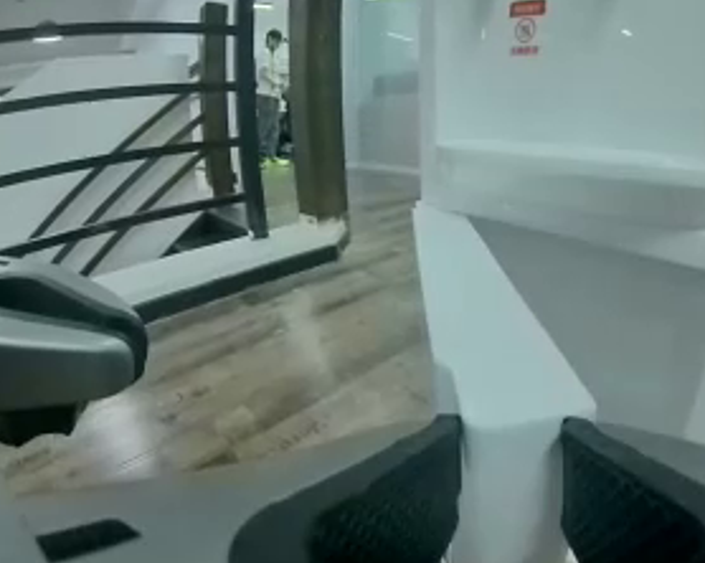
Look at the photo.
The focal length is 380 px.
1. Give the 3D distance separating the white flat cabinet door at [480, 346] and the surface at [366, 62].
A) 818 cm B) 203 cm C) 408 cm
C
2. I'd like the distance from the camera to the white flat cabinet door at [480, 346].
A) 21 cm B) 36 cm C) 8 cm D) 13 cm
D
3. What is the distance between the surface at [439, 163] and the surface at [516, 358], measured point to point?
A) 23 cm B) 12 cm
A
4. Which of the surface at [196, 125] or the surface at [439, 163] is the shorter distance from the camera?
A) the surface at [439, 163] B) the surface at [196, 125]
A
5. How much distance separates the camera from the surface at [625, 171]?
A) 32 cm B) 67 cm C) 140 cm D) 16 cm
D
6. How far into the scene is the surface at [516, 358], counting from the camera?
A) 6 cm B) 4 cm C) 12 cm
C
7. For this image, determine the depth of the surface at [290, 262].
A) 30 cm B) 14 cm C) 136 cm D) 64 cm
C
